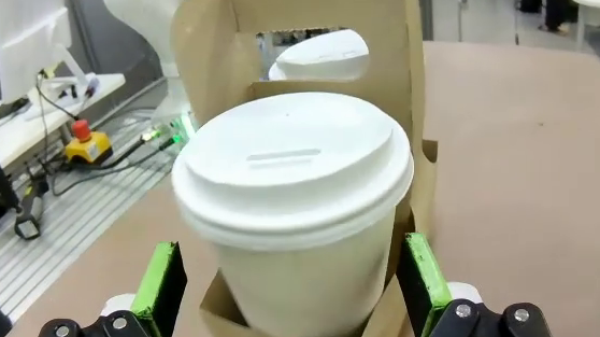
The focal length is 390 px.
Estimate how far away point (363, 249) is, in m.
0.125
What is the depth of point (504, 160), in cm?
36.0
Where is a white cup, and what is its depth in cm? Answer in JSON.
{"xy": [293, 181], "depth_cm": 10.9}
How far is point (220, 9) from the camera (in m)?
0.169
